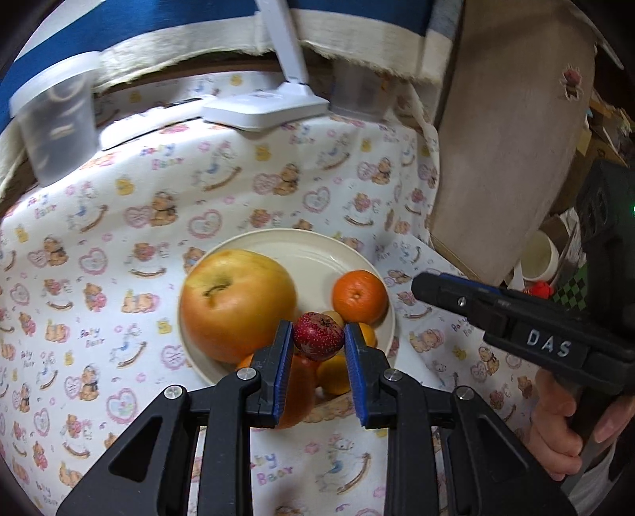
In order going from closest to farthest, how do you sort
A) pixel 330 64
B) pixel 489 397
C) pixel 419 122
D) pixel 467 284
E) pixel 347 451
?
1. pixel 467 284
2. pixel 347 451
3. pixel 489 397
4. pixel 330 64
5. pixel 419 122

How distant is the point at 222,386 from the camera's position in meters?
0.07

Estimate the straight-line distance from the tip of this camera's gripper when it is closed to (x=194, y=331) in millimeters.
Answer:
77

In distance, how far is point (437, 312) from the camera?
0.26m

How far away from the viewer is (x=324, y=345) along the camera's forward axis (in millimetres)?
111

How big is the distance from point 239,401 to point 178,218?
0.20 metres

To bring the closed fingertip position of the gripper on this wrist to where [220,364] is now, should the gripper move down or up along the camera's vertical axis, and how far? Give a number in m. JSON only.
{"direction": "down", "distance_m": 0.045}

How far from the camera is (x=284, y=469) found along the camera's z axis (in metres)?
0.13

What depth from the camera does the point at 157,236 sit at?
203 mm

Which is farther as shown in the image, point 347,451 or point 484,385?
point 484,385

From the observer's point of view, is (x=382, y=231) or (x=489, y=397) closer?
(x=489, y=397)

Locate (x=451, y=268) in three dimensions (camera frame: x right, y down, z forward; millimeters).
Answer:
(203, 5, 324)

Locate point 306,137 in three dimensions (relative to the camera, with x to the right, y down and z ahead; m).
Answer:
(-0.010, -0.129, 0.224)

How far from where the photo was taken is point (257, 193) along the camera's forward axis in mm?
239

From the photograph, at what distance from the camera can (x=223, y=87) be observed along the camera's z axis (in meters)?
0.23

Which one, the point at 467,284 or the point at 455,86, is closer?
the point at 467,284

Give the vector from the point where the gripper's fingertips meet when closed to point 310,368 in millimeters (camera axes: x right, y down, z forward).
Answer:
(-3, 29, 10)

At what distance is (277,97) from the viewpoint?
8.07 inches

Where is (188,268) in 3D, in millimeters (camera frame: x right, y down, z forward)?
(-138, 3, 239)

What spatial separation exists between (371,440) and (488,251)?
11.72 inches

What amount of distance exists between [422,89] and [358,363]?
393 mm

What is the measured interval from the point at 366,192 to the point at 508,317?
253 millimetres

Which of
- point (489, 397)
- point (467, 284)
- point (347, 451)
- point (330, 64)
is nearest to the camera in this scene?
point (467, 284)

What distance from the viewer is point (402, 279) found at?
1.026 ft

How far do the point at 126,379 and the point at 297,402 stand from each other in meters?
0.16

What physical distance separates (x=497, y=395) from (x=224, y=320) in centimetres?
28.1

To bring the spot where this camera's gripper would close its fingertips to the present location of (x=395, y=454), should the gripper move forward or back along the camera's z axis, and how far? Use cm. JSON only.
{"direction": "back", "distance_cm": 8.4}
